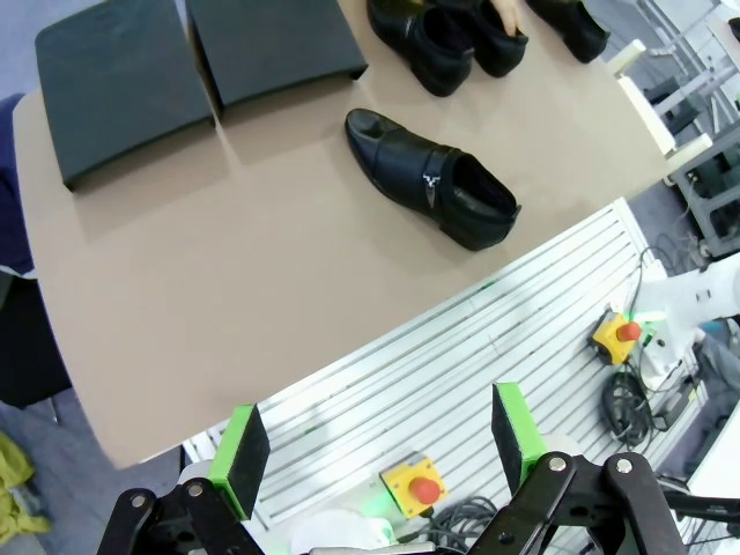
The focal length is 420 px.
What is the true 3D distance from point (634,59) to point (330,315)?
1.290 meters

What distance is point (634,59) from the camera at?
1.035 meters

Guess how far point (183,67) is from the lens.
0.456 meters

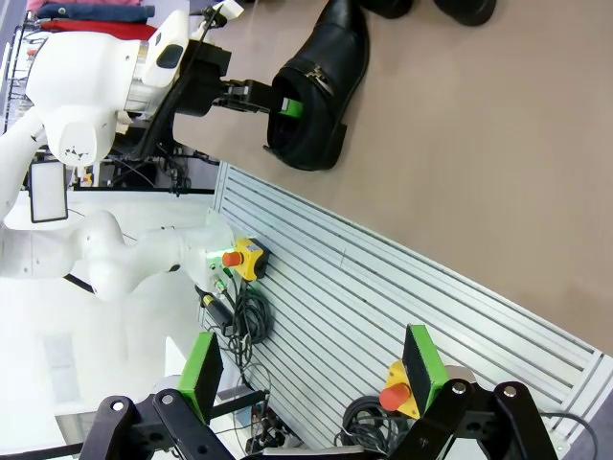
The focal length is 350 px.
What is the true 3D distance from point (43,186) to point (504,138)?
1.115 meters

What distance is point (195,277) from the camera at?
0.893 meters

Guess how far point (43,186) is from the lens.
0.820 meters

